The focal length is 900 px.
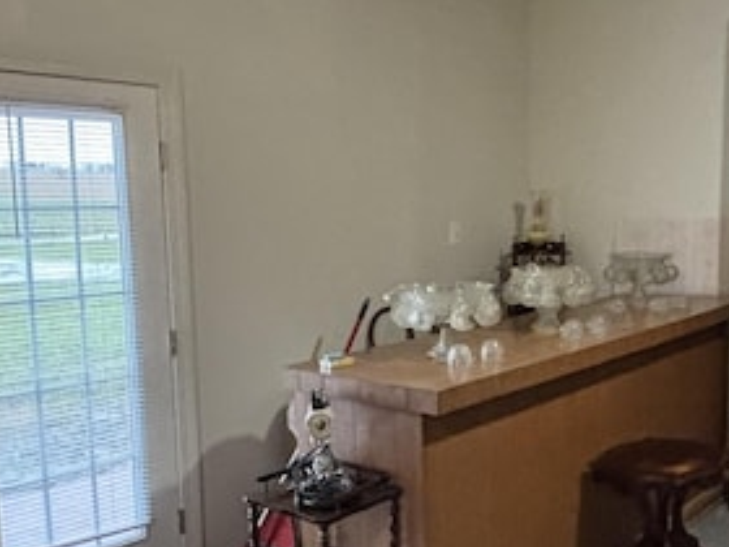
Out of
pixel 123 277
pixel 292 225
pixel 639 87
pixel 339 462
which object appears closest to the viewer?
pixel 339 462

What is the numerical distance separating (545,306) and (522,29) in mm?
2211

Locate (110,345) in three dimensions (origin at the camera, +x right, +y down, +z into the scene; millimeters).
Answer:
(-901, 259, 3184)

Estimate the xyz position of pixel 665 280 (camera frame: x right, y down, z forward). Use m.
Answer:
(1.38, 0.04, 4.12)

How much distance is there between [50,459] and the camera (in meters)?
3.04

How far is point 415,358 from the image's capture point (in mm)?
2963

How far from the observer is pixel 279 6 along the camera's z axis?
374 cm

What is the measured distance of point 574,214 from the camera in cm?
490

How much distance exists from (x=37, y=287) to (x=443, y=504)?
151 centimetres

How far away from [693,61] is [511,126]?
0.99m

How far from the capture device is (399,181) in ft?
14.1

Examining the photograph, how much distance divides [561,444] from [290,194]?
4.98 feet

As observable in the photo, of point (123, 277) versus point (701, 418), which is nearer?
point (123, 277)

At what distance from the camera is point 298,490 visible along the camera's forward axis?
251cm

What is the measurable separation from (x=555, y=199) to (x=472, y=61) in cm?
90

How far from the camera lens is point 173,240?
336 centimetres

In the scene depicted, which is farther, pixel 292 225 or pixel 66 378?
pixel 292 225

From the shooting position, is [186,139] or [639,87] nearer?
[186,139]

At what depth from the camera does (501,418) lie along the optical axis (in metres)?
2.83

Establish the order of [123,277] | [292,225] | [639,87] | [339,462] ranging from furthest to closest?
[639,87] → [292,225] → [123,277] → [339,462]

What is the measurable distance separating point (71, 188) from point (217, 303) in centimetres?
74

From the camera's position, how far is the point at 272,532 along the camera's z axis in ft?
10.7

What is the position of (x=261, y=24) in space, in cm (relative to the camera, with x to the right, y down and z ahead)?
(-41, -99, 367)
